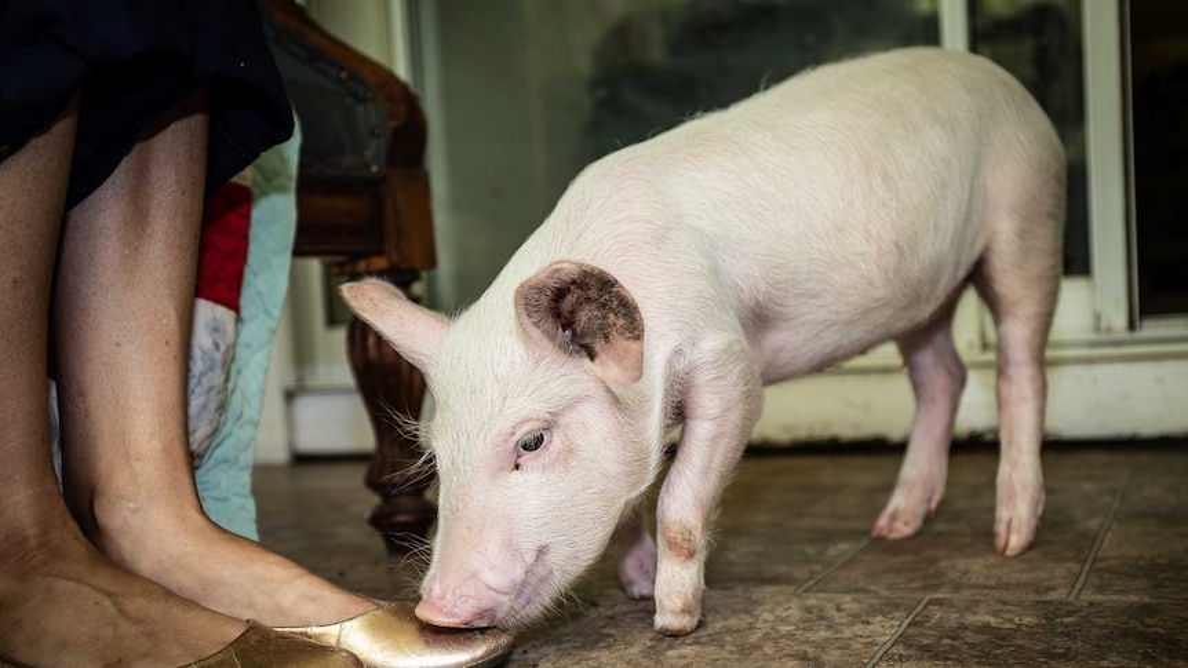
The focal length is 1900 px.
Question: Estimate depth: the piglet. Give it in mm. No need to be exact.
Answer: 1088 mm

